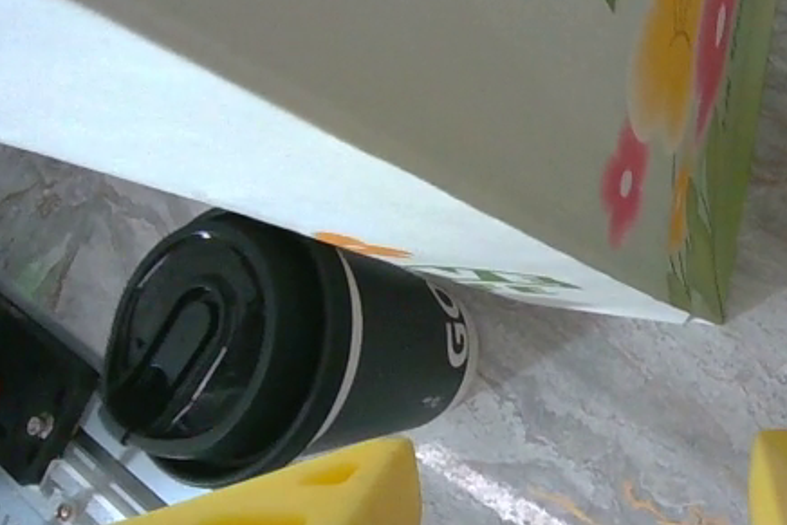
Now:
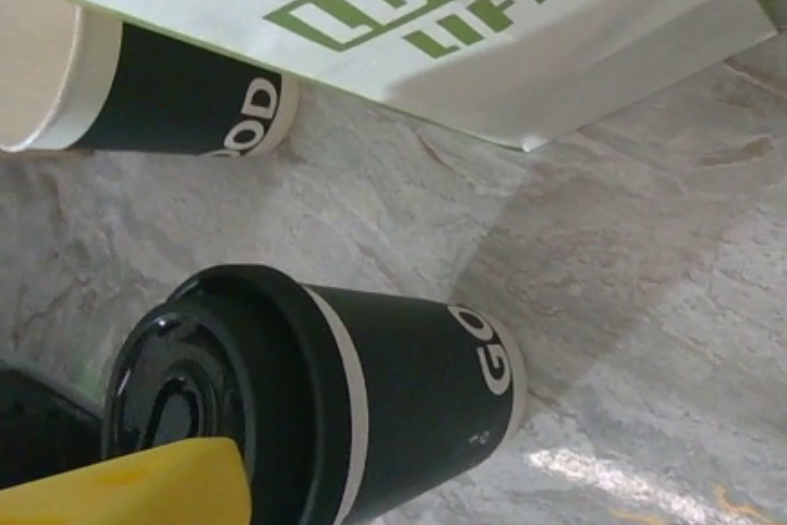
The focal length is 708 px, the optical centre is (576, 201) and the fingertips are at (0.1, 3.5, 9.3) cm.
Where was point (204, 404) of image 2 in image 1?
[225, 316]
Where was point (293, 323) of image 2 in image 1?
[318, 269]
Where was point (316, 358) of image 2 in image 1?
[333, 303]
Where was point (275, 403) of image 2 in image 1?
[292, 329]
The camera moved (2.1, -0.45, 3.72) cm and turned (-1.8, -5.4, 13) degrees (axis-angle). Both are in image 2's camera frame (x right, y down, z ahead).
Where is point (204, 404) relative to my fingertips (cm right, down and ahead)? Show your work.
Same point in image 1: (225, 316)
Lens distortion: small
Corrected for the turn = (225, 316) rotated by (1.8, 5.4, -13) degrees = (336, 355)
Shift in x = 336 - 204 = 132 px
Pixels from centre = 336 - 576 = -240 px
Depth = (focal length * move right - pixels from centre * move ahead) / shift = (708 * 2.1 - (-240) * 3.72) / 132 = (1486.8 - (-892.8)) / 132 = 2379.6 / 132 = 18.0 cm
Right of the camera = (x - centre x) * depth / focal length = (204 - 576) * 18.0 / 708 = -9.5 cm
Down from the camera = (y - centre y) * depth / focal length = (404 - 201) * 18.0 / 708 = 5.2 cm
Offset = (right, down, depth) - fingertips = (-9.5, 5.2, 18.0) - (0.1, 3.5, 9.3) = (-9.6, 1.7, 8.7) cm
Between the fingers? no
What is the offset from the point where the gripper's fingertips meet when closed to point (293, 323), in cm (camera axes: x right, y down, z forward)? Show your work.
Same point in image 1: (318, 269)
Lens distortion: small
Corrected for the turn = (318, 269) rotated by (1.8, 5.4, -13) degrees = (410, 292)
Shift in x = 410 - 293 = 117 px
Pixels from centre = 410 - 576 = -166 px
Depth = (focal length * move right - pixels from centre * move ahead) / shift = (708 * 2.1 - (-166) * 3.72) / 117 = (1486.8 - (-617.52)) / 117 = 2104.32 / 117 = 18.0 cm
Right of the camera = (x - centre x) * depth / focal length = (293 - 576) * 18.0 / 708 = -7.2 cm
Down from the camera = (y - centre y) * depth / focal length = (323 - 201) * 18.0 / 708 = 3.1 cm
Offset = (right, down, depth) - fingertips = (-7.2, 3.1, 18.0) - (0.1, 3.5, 9.3) = (-7.3, -0.4, 8.7) cm
Between the fingers? no
